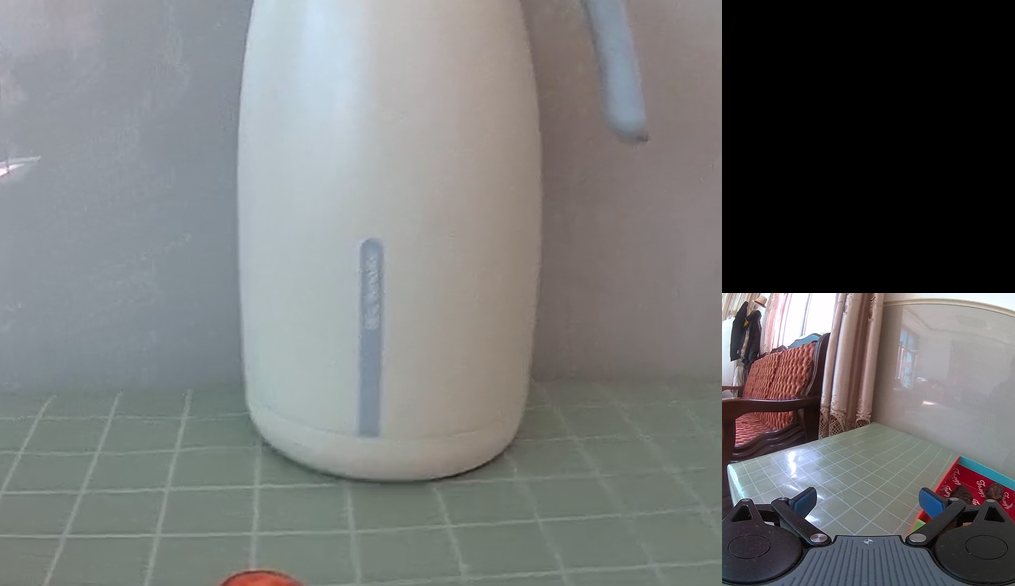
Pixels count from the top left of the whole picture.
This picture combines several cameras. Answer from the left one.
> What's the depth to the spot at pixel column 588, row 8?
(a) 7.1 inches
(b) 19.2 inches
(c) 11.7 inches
(c)
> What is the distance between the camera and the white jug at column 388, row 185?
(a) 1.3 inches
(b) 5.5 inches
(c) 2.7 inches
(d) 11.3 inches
(d)
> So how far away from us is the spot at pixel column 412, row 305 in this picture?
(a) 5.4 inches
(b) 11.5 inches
(b)
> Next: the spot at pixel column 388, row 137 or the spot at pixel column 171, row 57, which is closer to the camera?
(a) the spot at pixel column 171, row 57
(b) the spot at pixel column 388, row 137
(b)
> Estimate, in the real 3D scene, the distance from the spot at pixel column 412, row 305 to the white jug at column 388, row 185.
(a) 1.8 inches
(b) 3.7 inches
(a)
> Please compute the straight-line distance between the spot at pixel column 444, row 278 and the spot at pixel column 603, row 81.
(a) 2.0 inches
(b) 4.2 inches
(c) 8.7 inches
(b)
